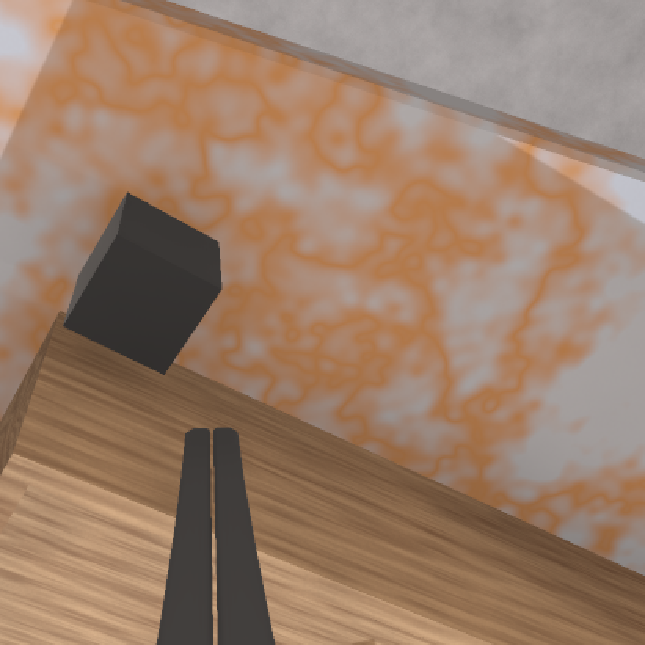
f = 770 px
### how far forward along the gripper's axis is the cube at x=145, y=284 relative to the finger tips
1.8 cm in the pointing direction.

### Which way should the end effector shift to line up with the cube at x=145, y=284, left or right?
Looks like left.

